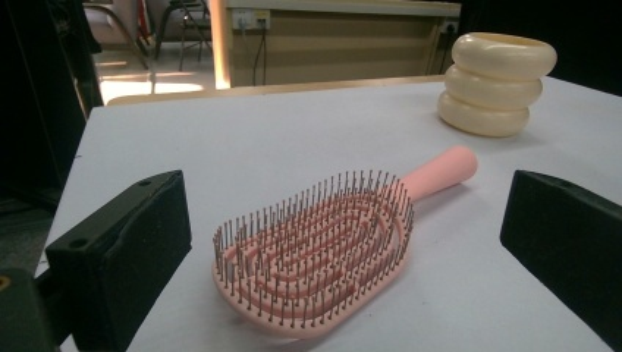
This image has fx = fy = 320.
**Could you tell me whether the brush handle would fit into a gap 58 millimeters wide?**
Yes.

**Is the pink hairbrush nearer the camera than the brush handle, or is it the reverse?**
pink hairbrush

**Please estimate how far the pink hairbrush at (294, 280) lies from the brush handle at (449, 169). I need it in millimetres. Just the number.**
158

